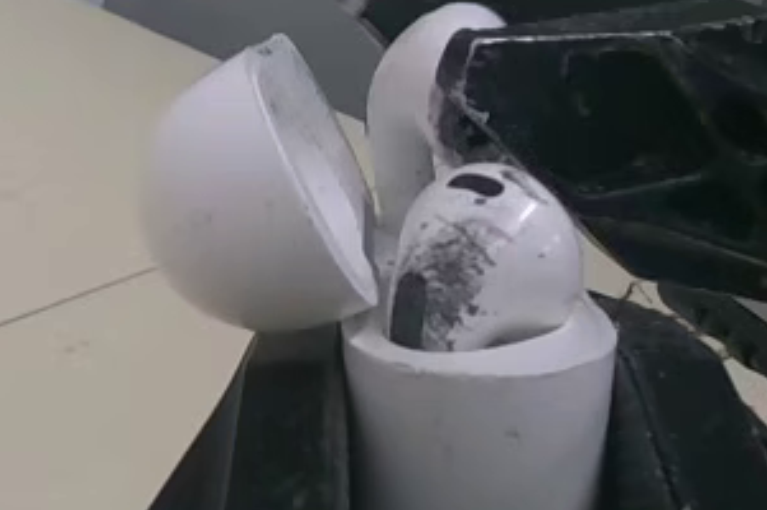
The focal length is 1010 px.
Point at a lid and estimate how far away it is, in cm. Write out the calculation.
Pixel: (250, 182)
Edge pixels: (193, 84), (314, 326)
Apparent size = sqrt((314 - 193)^2 + (326 - 84)^2) = 271 px
Actual size: about 2.0 cm
Distance from the camera = focal length * actual size / apparent size = 1010 * 2.0 / 271 = 7.5 cm
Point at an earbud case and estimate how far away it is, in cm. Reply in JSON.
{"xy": [477, 490], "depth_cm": 6.9}
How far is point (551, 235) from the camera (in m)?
0.07
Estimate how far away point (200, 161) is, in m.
0.07
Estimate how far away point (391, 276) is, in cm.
7.6
